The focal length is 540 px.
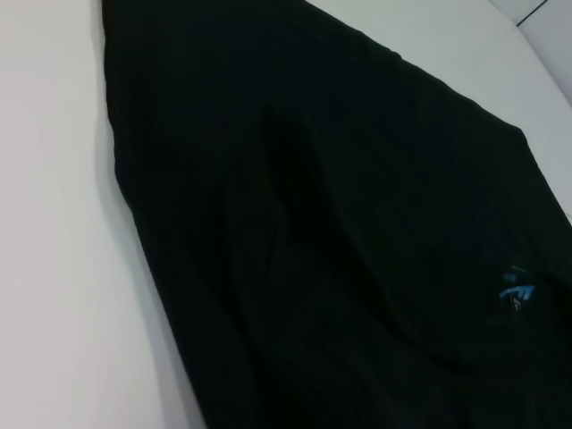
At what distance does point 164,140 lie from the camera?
259 mm

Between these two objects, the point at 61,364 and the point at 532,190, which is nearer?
the point at 61,364

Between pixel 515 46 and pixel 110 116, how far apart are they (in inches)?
34.03

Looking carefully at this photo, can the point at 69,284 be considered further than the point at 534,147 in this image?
No

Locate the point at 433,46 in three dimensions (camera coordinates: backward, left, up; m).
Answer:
(-0.634, -0.177, 0.198)

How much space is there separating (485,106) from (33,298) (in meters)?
0.575

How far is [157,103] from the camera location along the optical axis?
0.887ft

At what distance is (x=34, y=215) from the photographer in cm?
19.7

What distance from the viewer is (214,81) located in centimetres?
31.8

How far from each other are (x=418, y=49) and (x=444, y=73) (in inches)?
1.59

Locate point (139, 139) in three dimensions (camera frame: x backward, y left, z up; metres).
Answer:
(-0.252, 0.065, 0.036)

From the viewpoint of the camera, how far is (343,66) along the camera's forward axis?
1.475 feet

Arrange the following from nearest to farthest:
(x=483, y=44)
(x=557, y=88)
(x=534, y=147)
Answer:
1. (x=534, y=147)
2. (x=483, y=44)
3. (x=557, y=88)

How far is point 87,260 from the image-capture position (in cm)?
20.0

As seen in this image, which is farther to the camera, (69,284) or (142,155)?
(142,155)

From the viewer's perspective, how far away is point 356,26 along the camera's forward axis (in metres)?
0.513

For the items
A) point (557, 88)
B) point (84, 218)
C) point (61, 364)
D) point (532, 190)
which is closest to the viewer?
point (61, 364)

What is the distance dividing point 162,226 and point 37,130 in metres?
0.062

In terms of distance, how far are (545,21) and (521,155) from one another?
544 millimetres

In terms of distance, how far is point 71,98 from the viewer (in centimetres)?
23.9

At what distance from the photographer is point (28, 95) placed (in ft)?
0.739

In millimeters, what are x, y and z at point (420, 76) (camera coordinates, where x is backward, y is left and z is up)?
(-534, -137, 138)

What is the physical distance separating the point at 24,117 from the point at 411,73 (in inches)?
15.49
